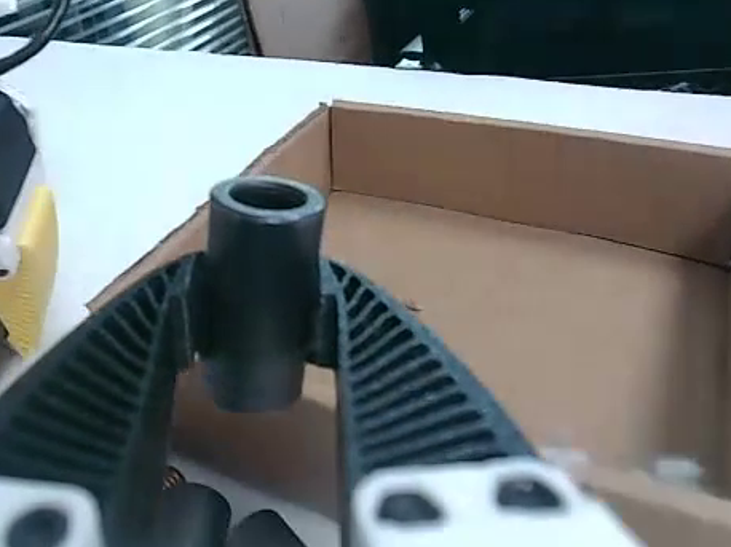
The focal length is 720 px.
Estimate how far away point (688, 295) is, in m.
0.245
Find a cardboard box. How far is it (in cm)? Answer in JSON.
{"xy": [521, 268], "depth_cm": 26.5}
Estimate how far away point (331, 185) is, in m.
0.322
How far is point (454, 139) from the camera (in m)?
0.286
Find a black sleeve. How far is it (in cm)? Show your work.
Position in the image: (265, 291)
Edges: (250, 411), (266, 176)
Size in the image = √((266 - 250)² + (411 - 176)²) = 236 px
Physical size ≈ 3.9 cm
Distance = focal length × physical size / size in the image = 720 × 3.9 / 236 = 11.9 cm
